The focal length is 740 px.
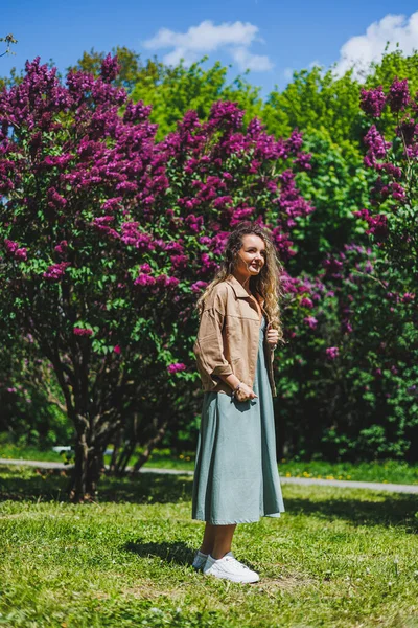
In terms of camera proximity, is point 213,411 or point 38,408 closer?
point 213,411

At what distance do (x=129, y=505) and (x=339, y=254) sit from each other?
30.1ft

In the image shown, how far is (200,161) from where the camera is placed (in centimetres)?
802

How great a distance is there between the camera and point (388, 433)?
51.7 feet

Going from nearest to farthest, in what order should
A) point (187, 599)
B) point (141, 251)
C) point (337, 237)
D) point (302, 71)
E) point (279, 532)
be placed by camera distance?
point (187, 599), point (279, 532), point (141, 251), point (337, 237), point (302, 71)

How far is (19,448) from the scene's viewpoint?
56.2 ft

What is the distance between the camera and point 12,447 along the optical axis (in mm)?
17125

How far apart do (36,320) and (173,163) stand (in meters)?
2.27

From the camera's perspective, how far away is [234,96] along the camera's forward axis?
2166cm

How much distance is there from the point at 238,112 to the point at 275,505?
5.08 m

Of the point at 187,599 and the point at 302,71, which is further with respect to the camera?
the point at 302,71

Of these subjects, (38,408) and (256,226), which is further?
(38,408)

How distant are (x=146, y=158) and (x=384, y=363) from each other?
367 centimetres

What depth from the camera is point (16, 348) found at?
9.66m

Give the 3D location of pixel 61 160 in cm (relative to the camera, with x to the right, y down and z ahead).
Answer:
(-139, -144, 695)

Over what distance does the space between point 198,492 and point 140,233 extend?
3.54m

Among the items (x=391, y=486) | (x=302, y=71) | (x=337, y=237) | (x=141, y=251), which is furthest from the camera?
(x=302, y=71)

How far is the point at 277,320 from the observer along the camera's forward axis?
4613mm

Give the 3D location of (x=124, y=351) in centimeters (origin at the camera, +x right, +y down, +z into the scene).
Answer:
(-90, 40, 791)

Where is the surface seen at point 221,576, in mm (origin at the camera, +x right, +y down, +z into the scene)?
(67, 1463, 4121)

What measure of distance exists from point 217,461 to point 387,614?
1.20m

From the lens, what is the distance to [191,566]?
436cm

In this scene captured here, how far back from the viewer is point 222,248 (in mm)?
7559
